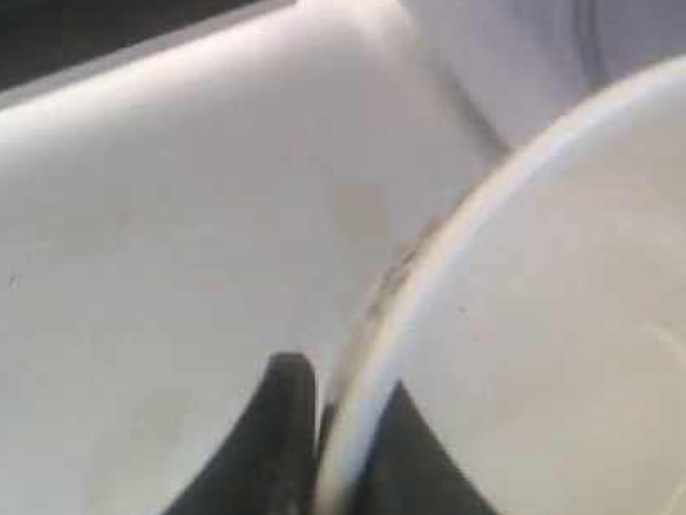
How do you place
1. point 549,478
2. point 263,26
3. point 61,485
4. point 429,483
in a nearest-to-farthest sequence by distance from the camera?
point 429,483 < point 549,478 < point 61,485 < point 263,26

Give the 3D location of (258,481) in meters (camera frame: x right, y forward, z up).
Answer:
(-0.008, 0.085, -0.022)

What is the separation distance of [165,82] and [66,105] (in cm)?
3.7

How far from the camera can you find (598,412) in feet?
0.54

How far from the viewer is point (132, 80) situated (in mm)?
303

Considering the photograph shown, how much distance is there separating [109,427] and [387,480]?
170 millimetres

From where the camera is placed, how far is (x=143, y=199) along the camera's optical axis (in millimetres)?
279

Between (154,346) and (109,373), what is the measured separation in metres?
0.01

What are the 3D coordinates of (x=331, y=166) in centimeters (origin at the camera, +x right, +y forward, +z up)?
(-0.4, 30.3, 3.3)

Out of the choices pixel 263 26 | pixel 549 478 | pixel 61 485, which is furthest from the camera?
pixel 263 26

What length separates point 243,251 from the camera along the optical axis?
0.909 ft

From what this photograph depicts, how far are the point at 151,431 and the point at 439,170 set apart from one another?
143 mm

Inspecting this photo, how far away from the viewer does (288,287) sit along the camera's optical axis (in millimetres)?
274

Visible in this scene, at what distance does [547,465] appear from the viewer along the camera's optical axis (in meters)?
0.16

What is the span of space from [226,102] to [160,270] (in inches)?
2.98

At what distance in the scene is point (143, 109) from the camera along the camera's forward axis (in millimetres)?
298

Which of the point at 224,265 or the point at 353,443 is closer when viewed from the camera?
the point at 353,443

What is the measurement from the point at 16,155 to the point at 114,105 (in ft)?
0.13

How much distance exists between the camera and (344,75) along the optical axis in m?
0.33

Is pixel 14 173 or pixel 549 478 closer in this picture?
pixel 549 478

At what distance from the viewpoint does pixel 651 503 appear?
170 mm

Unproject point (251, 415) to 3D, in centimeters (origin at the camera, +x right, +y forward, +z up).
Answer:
(-1.1, 9.9, -1.8)

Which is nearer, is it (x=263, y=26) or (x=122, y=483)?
(x=122, y=483)
